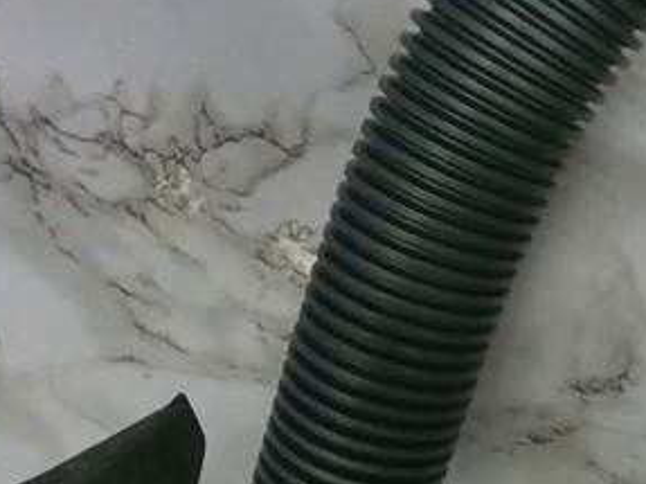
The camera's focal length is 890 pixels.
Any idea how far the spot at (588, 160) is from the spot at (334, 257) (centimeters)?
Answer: 6.8
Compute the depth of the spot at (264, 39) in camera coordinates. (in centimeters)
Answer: 23.6
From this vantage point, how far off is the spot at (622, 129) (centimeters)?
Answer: 20.9
